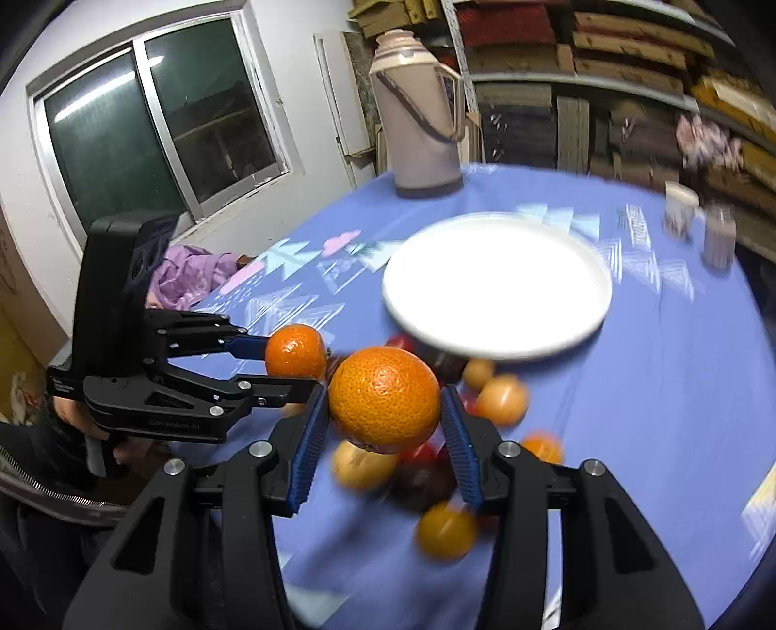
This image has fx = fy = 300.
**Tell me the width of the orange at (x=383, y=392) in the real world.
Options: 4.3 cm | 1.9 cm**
4.3 cm

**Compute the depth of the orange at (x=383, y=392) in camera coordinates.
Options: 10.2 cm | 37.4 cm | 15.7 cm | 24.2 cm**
10.2 cm

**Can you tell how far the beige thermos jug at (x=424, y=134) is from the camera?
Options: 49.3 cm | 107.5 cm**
49.3 cm

